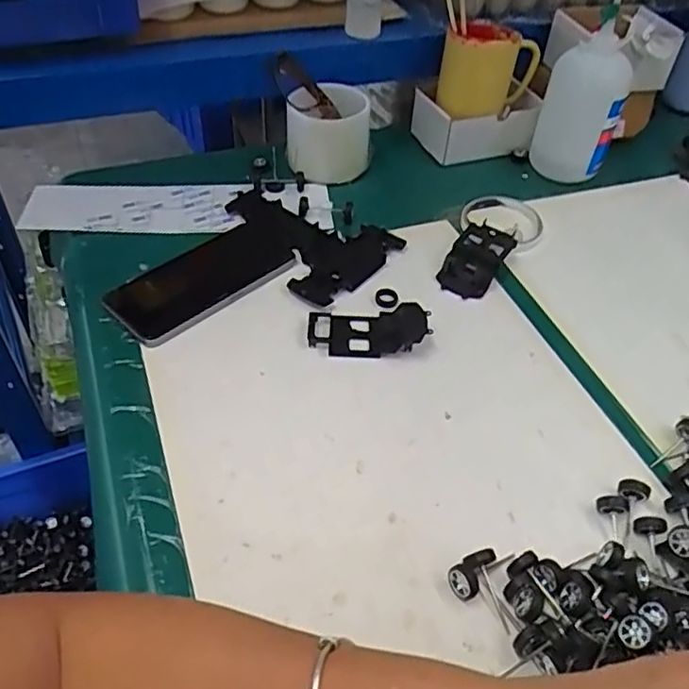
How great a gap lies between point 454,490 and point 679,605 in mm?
144

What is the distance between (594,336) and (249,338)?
0.293 m

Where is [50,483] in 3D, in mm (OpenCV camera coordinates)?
(-445, 211, 964)

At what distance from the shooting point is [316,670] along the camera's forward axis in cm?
28.1

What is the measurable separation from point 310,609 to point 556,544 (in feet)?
0.529

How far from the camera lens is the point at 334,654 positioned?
0.287 m

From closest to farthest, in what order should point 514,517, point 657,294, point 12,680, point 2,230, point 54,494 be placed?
point 12,680, point 514,517, point 657,294, point 54,494, point 2,230

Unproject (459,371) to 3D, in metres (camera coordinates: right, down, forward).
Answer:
(0.091, 0.021, 0.507)

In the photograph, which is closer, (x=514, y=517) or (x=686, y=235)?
(x=514, y=517)

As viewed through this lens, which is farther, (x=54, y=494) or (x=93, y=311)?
(x=54, y=494)

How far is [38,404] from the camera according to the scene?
928 mm

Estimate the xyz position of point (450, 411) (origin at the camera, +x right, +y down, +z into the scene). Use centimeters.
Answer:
(8.0, 5.0, 48.0)

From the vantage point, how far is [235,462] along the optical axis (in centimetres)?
43.5

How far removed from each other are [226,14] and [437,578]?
23.91 inches

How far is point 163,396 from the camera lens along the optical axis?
46.9 centimetres

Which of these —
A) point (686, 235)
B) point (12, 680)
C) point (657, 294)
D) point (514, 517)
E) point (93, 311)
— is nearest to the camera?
point (12, 680)

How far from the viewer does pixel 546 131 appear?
0.709m

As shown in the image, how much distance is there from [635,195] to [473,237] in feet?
0.764

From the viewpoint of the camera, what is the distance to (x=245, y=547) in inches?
15.59

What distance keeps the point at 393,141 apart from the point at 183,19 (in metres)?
0.257

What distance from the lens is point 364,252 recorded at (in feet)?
1.940

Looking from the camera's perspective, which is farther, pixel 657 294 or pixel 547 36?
pixel 547 36

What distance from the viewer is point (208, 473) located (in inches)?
16.83
